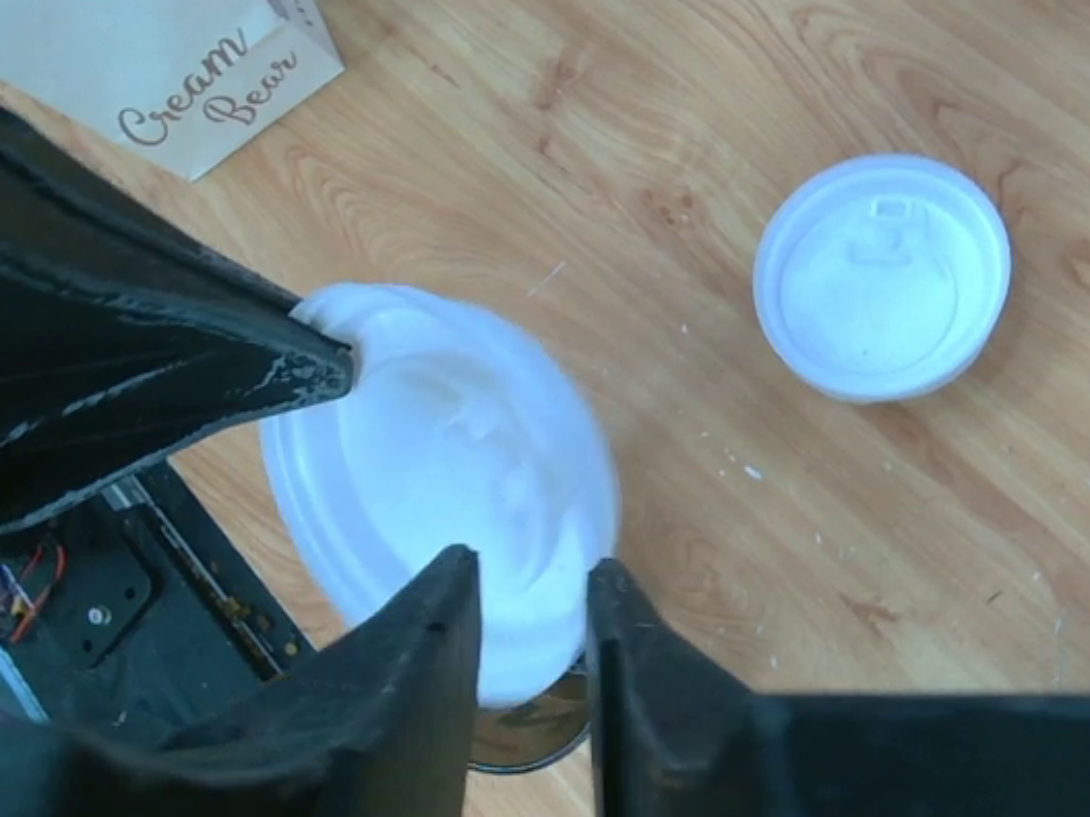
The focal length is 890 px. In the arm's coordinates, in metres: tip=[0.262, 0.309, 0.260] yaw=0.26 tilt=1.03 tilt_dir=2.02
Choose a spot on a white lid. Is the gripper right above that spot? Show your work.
White lid: pixel (882, 269)
Going straight down, the gripper lands at: (582, 568)
Error right in the image ≈ 0.065 m
Error up in the image ≈ 0.114 m
Image right, in the arm's axes = (cos(yaw), sin(yaw)) = (cos(0.26), sin(0.26)) = (0.966, 0.257)
Image up, in the arm's axes = (-sin(yaw), cos(yaw)) = (-0.257, 0.966)
Move = error right · image right + error up · image up = 0.065 · (0.966, 0.257) + 0.114 · (-0.257, 0.966) = (0.033, 0.127) m
New position = tip + move = (0.262, 0.309) + (0.033, 0.127) = (0.295, 0.436) m
Length of the move = √(0.033² + 0.127²) = 0.131 m
Lined up (within 0.02 m)? 0.131 ≥ 0.02, so no
